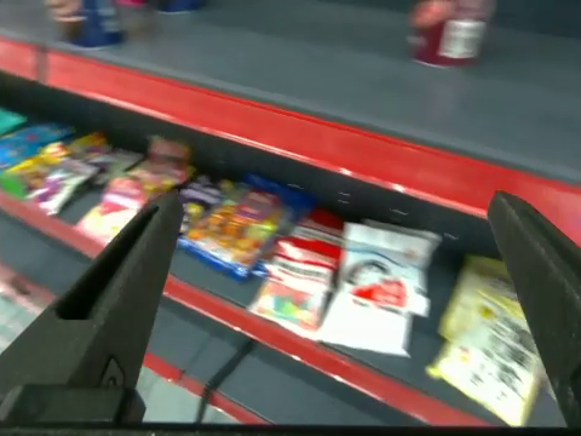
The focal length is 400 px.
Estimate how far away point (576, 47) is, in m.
0.455
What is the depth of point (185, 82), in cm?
39.6
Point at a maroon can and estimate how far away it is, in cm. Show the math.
Location: (450, 22)
Edge pixels: (414, 33), (484, 33)
Apparent size = 484 - 414 = 70 px
True size ≈ 6.7 cm
Distance = focal length × true size / apparent size = 400 × 6.7 / 70 = 38.3 cm
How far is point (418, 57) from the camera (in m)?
0.425
